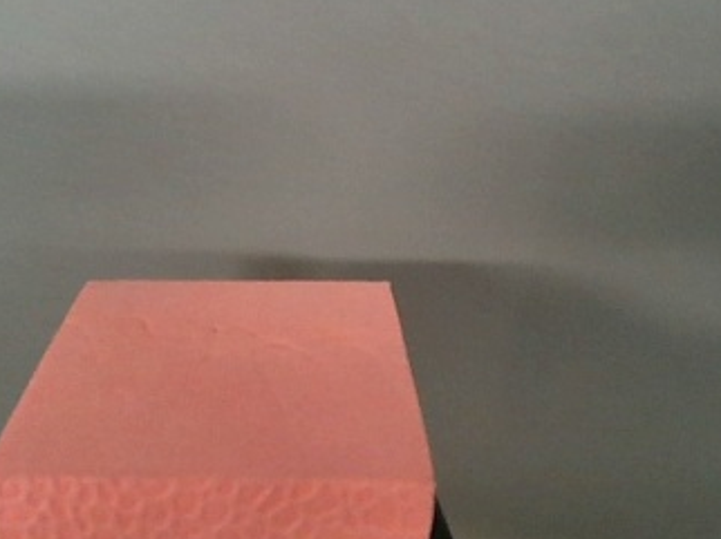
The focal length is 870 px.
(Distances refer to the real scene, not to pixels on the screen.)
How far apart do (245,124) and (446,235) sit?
57 millimetres

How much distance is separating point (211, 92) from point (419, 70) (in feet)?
0.17

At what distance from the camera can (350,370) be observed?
140mm

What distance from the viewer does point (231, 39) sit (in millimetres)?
204

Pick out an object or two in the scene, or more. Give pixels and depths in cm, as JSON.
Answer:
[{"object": "orange block", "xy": [209, 497], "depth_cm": 11.3}]

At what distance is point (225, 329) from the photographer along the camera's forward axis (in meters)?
0.15

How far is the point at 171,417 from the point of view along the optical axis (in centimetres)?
12.3

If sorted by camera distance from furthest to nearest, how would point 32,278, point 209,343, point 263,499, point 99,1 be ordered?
point 32,278
point 99,1
point 209,343
point 263,499

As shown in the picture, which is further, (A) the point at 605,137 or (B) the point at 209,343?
(A) the point at 605,137

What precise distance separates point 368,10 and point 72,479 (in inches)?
5.22

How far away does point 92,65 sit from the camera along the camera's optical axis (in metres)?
0.21

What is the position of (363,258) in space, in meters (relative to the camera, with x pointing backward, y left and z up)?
(-0.221, 0.000, 0.003)

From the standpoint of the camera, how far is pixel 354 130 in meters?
0.21

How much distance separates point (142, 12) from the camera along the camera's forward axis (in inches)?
7.94

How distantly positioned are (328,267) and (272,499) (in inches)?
4.40

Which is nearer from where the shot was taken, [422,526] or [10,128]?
[422,526]

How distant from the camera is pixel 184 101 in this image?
20.9 centimetres

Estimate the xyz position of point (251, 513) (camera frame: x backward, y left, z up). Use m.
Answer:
(-0.115, 0.014, -0.032)
